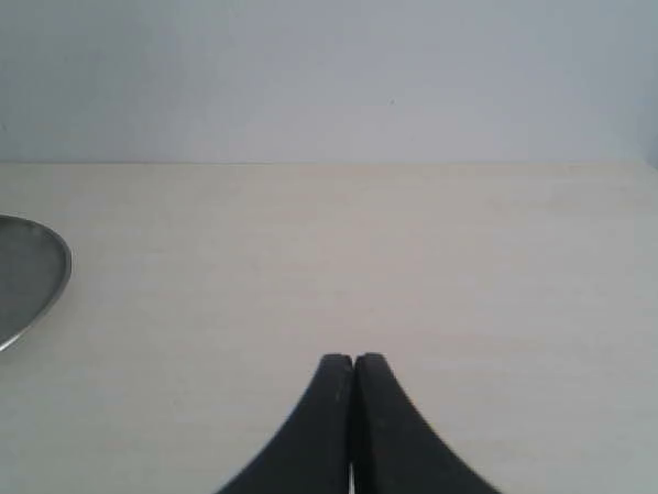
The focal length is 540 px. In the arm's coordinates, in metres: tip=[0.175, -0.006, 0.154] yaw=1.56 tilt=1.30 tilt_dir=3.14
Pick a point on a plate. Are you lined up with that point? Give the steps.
Plate: pixel (28, 281)
Going straight down, the gripper lands: below the picture
Gap right in the picture ~ -0.255 m
Gap up in the picture ~ 0.259 m
Picture right, in the arm's axes = (cos(yaw), sin(yaw)) = (cos(1.56), sin(1.56)) = (0.011, 1.000)
Picture up, in the arm's axes = (-sin(yaw), cos(yaw)) = (-1.000, 0.011)
Move = gap right * picture right + gap up * picture up = -0.255 * (0.011, 1.000) + 0.259 * (-1.000, 0.011) = (-0.262, -0.252) m
Goal = tip + move = (0.175, -0.006) + (-0.262, -0.252) = (-0.087, -0.258) m
Distance to move = sqrt((-0.262)**2 + (-0.252)**2) = 0.364 m
Lined up (within 0.02 m)? 0.364 >= 0.02, so no
